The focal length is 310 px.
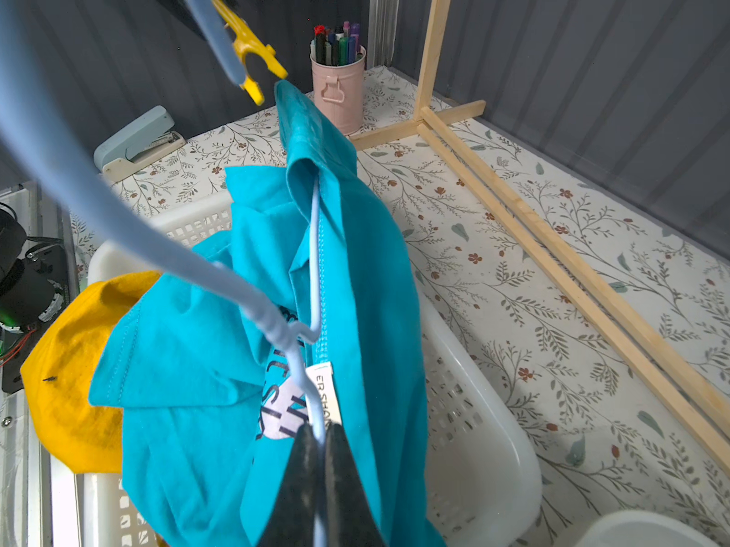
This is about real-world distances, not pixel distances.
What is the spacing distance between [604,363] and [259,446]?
0.36 meters

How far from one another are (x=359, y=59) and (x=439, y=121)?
0.16 m

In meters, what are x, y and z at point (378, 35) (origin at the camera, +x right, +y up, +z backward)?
(0.027, 0.515, -0.711)

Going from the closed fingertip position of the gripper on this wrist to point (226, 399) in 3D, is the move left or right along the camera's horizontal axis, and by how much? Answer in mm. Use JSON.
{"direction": "left", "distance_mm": 71}

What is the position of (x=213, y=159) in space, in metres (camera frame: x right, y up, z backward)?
(-0.275, 0.193, -0.520)

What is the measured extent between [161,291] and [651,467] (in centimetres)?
42.5

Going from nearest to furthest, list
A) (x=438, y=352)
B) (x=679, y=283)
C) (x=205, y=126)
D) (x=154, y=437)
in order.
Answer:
(x=154, y=437)
(x=438, y=352)
(x=679, y=283)
(x=205, y=126)

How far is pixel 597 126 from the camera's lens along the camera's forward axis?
0.51 metres

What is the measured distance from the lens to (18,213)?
0.43 metres

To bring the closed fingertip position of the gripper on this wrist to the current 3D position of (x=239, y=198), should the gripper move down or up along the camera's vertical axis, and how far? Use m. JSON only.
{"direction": "up", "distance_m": 0.093}

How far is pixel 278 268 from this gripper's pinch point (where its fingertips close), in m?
0.10

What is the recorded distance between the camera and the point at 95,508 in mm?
166

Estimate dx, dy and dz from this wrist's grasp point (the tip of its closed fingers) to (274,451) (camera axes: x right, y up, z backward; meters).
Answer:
(-0.031, -0.030, -0.048)

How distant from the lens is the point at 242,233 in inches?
6.69

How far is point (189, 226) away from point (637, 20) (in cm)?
59.0

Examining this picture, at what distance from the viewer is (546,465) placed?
301mm

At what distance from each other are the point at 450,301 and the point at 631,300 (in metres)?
0.20

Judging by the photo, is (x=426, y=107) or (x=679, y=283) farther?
(x=426, y=107)

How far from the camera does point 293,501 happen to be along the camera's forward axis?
6.4 cm

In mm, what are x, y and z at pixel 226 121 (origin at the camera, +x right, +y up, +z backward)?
(-304, 310, -629)

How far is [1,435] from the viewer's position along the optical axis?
267mm

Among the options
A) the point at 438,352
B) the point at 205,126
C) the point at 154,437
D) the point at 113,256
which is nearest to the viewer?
the point at 154,437

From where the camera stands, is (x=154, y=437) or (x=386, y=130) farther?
(x=386, y=130)

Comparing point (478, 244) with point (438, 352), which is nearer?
point (438, 352)

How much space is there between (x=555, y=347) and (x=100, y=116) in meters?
0.77

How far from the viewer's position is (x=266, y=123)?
58.7 cm

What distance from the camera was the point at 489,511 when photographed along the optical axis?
0.635 ft
